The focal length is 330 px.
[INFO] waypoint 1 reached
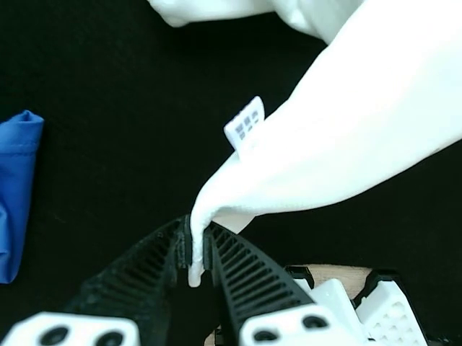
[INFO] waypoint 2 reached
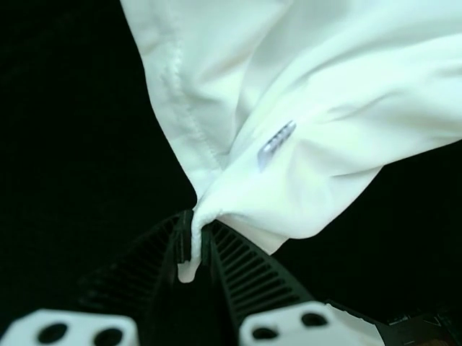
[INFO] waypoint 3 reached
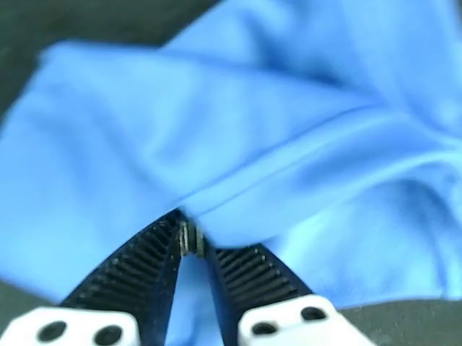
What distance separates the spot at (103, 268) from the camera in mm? 91
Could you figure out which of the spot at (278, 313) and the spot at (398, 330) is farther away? spot at (398, 330)
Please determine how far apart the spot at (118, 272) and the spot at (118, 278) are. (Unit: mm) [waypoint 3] 3
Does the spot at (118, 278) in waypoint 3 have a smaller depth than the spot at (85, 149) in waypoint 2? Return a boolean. True
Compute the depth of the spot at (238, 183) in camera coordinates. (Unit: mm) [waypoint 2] 139
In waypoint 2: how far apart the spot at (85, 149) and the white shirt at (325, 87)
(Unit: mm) 115
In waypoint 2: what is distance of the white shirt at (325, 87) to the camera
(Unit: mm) 139
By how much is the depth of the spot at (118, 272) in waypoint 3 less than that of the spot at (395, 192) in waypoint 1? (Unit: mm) 102
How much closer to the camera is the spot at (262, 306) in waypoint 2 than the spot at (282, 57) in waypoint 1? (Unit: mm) 82
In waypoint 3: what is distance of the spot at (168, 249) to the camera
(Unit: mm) 103
